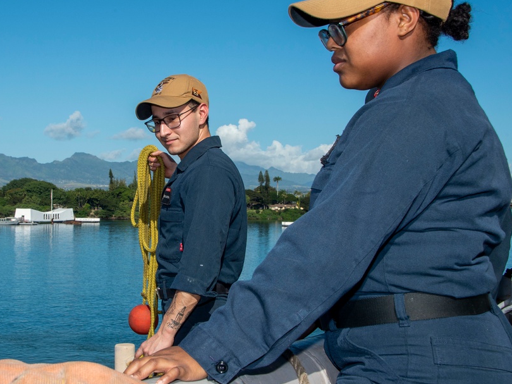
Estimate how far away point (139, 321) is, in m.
3.28
